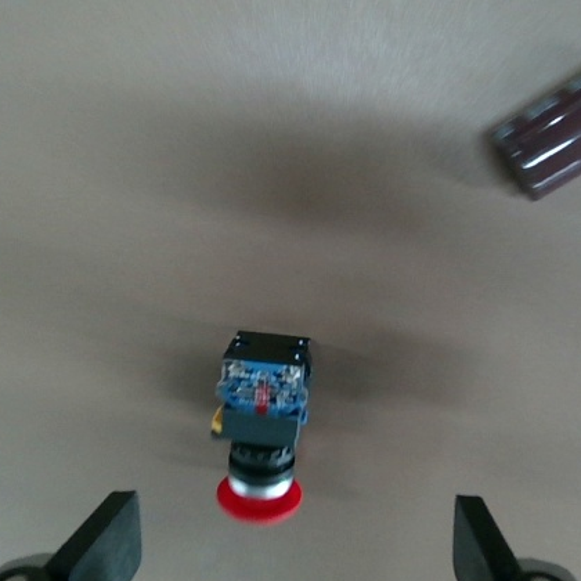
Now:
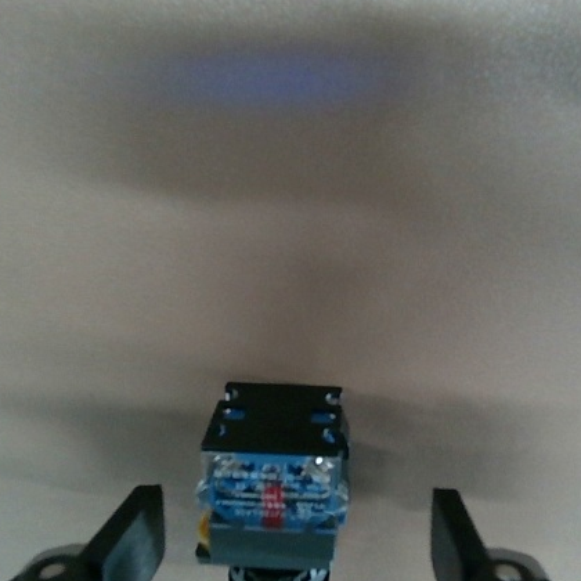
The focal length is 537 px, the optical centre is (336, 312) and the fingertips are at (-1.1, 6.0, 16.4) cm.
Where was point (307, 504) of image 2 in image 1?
[282, 398]
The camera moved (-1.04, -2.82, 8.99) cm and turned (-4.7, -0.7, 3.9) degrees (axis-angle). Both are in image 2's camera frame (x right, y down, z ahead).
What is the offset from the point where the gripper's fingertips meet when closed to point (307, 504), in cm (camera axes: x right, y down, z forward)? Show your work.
In image 1: (282, 398)
Lens distortion: small
With the camera's turn undone = (282, 398) rotated by (4.7, 0.7, -3.9) degrees = (294, 356)
Shift in y = 356 − 504 = -148 px
Pixels from centre = 356 − 312 = 44 px
Depth = (focal length × move down − pixels from centre × move ahead) ÷ shift = (537 × (-2.82) − 44 × 8.99) ÷ (-148) = (-1514.34 − 395.56) ÷ (-148) = -1909.9 ÷ (-148) = 12.9 cm
Right of the camera = (x − centre x) × depth ÷ focal length = (307 − 336) × 12.9 ÷ 537 = -0.7 cm
Down from the camera = (y − centre y) × depth ÷ focal length = (504 − 312) × 12.9 ÷ 537 = 4.6 cm
From the fingertips = (right, down, depth) − fingertips = (-0.7, 4.6, 12.9) − (-1.1, 6.0, 16.4) = (0.4, -1.4, -3.5) cm
If I closed now, would that point be between the fingertips? maybe
